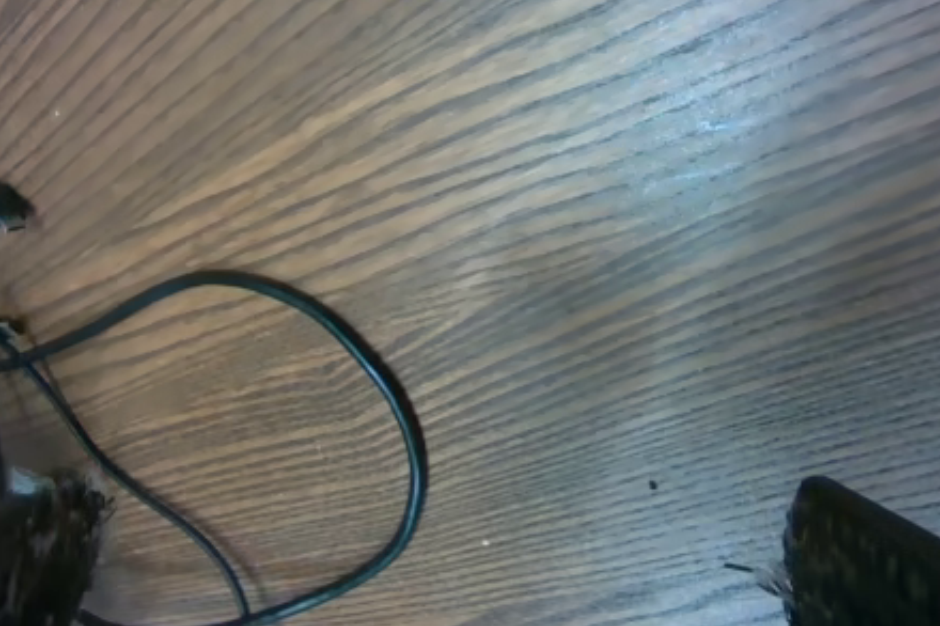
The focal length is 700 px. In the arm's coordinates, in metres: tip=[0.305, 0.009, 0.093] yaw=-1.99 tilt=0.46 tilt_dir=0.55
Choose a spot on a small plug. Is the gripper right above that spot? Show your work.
Small plug: at (1, 204)
Spot straight below the gripper: (600, 323)
Offset right in the picture ≈ -0.242 m
Offset up in the picture ≈ 0.022 m
Picture right, in the arm's axes = (cos(yaw), sin(yaw)) = (cos(-1.99), sin(-1.99)) = (-0.407, -0.913)
Picture up, in the arm's axes = (-sin(yaw), cos(yaw)) = (0.913, -0.407)
Move = offset right × picture right + offset up × picture up = -0.242 × (-0.407, -0.913) + 0.022 × (0.913, -0.407) = (0.119, 0.212) m
New position = tip + move = (0.305, 0.009) + (0.119, 0.212) = (0.424, 0.221) m
Distance to move = √(0.119² + 0.212²) = 0.243 m
Lined up (within 0.02 m)? 0.243 ≥ 0.02, so no
